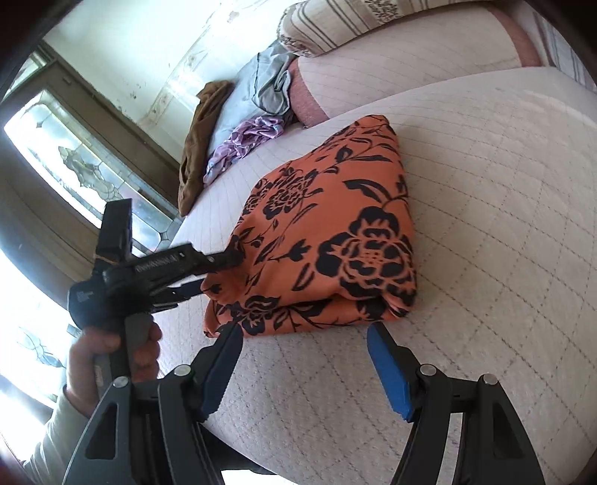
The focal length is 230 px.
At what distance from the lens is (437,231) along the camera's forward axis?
0.512 feet

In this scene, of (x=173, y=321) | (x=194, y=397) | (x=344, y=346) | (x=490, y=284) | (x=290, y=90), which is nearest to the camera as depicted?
(x=194, y=397)

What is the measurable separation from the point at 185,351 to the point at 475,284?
33.9 cm

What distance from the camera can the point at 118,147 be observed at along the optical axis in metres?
0.80

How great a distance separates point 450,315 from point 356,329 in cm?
6.7

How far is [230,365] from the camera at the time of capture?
0.293 feet

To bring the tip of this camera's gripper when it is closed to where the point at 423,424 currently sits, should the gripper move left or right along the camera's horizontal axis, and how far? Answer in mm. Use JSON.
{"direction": "right", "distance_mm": 33}

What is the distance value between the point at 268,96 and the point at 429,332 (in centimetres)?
71.3

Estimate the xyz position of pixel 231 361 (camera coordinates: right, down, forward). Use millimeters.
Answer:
(-31, 45, 92)

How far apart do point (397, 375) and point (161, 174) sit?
1.33 meters

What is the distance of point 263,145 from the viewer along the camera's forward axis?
67.0 centimetres

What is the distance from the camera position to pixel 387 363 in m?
0.08

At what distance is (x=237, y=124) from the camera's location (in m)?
0.63

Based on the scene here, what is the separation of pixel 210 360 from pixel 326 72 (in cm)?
69.3

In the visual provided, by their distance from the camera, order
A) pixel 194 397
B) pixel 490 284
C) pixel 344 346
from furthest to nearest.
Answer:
1. pixel 344 346
2. pixel 490 284
3. pixel 194 397

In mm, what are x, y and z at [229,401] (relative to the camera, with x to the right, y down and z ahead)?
(-69, 137, 184)

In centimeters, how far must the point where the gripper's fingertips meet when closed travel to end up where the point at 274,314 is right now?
5.2

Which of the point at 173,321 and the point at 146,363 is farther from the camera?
the point at 173,321

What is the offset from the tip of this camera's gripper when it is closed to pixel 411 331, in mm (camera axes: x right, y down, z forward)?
(70, 9, 1)

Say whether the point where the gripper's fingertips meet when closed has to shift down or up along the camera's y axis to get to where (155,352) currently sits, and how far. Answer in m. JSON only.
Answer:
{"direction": "down", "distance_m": 0.045}

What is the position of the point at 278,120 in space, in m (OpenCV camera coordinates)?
(-0.068, -0.420, 0.599)

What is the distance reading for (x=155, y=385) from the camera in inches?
2.48

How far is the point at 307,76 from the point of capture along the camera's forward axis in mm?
496

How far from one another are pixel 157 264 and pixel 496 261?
251 mm

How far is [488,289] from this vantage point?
11.1cm

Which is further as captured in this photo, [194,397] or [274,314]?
[274,314]

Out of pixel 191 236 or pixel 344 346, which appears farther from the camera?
pixel 191 236
